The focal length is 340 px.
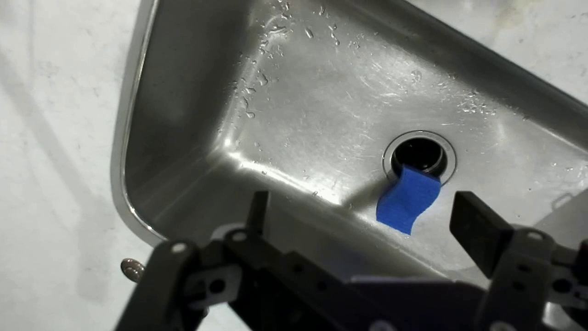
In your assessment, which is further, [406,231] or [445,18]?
[406,231]

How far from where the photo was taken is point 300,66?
1.789 ft

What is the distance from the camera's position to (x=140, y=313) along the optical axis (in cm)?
8.2

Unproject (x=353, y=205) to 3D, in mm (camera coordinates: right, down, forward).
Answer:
(111, 74, 648)

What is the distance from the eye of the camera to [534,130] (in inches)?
19.95

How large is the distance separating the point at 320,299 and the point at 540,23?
27.0 centimetres

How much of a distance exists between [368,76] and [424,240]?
32.4 centimetres

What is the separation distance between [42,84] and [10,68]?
4.3cm

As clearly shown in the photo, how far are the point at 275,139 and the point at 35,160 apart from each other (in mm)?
354

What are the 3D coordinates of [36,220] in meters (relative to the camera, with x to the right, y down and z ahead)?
(-0.399, 0.083, 0.518)

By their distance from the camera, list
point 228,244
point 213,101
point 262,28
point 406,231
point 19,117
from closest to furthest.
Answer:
1. point 228,244
2. point 19,117
3. point 262,28
4. point 213,101
5. point 406,231

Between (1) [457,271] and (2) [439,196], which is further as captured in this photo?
(1) [457,271]

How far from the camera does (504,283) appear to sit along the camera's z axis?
0.086 meters

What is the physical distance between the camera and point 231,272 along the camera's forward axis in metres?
0.114

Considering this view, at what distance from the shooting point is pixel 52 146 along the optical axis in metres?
0.430

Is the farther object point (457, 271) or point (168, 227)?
point (457, 271)

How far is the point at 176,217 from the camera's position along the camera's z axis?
50.4 centimetres

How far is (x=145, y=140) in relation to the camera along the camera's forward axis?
446 millimetres

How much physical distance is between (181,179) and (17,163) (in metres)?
0.214

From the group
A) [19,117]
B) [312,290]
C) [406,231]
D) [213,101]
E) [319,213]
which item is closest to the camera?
[312,290]

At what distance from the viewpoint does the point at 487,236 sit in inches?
5.16

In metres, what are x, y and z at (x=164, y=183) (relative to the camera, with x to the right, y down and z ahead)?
(-0.198, 0.025, 0.506)

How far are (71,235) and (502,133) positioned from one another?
676 mm
